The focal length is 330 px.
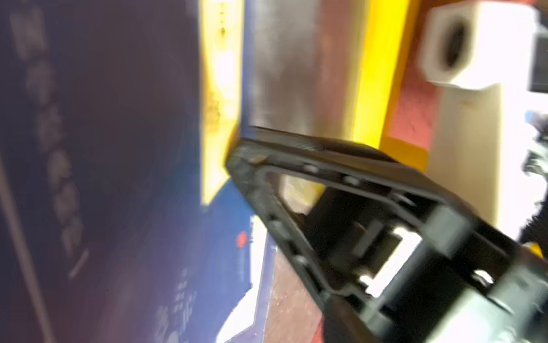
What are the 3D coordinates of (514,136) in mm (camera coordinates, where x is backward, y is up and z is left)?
(-158, 15, -96)

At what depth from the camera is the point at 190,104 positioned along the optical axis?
0.13 meters

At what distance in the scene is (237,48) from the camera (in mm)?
145

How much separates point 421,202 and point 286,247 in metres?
0.06

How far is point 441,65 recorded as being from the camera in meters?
0.16

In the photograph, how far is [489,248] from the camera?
0.445 ft

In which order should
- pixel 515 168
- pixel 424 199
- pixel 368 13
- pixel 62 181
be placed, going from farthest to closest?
pixel 368 13 → pixel 515 168 → pixel 424 199 → pixel 62 181

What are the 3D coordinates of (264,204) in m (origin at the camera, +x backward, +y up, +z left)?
(-0.152, -0.013, 0.006)

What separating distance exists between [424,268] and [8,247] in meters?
0.14

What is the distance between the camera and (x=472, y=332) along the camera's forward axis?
13.2 cm

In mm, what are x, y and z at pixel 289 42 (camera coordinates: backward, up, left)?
(-192, 71, -8)

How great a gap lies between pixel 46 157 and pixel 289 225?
0.10 m

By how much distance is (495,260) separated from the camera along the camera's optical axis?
0.436 feet

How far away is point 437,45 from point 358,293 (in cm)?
11.1

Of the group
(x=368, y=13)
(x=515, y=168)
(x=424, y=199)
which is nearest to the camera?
(x=424, y=199)

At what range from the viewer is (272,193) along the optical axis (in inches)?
5.99

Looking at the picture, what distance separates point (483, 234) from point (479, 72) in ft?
0.19

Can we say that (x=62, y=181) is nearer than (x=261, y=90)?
Yes

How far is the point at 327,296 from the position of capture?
14.4cm

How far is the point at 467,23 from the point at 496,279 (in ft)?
0.30

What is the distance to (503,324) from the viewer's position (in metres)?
0.13

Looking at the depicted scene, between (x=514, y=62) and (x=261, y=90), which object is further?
(x=261, y=90)
